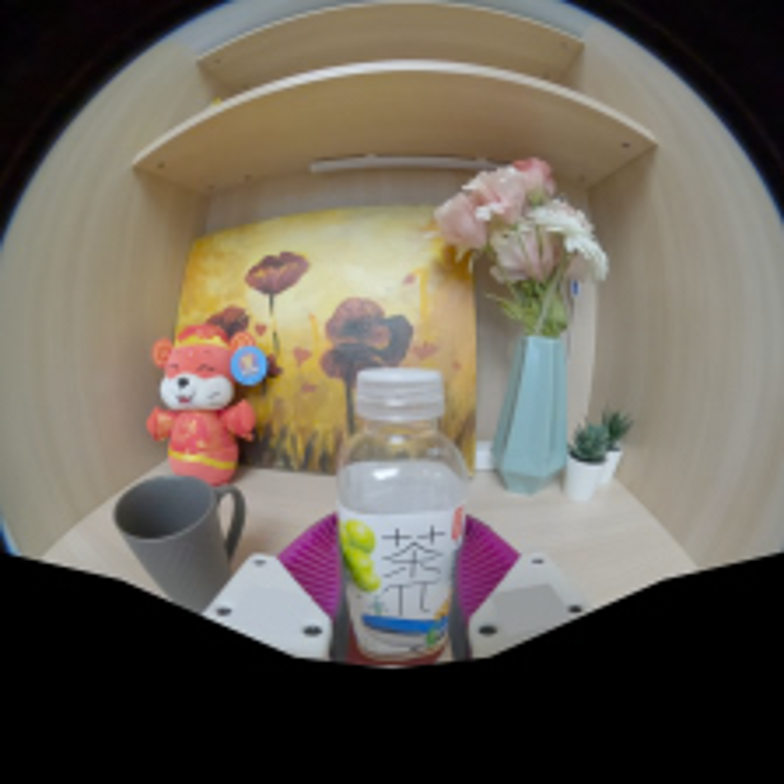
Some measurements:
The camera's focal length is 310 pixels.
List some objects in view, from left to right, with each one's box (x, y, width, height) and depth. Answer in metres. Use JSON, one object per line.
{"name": "gray mug", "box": [116, 476, 129, 136], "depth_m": 0.182}
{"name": "red plush toy", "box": [147, 326, 119, 160], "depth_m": 0.340}
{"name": "yellow flower painting", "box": [178, 206, 298, 266], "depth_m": 0.410}
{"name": "pink artificial flower", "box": [434, 192, 52, 56], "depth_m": 0.302}
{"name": "pink artificial flower", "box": [466, 168, 59, 56], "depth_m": 0.258}
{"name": "pink artificial flower", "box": [490, 231, 66, 53], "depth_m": 0.300}
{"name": "blue vase", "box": [494, 336, 73, 158], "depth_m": 0.340}
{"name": "pink artificial flower", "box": [514, 158, 42, 48], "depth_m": 0.254}
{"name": "white artificial flower", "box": [528, 200, 81, 80], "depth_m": 0.256}
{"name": "small potted succulent", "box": [564, 424, 45, 76], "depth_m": 0.326}
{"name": "small potted succulent", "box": [598, 410, 36, 73], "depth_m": 0.345}

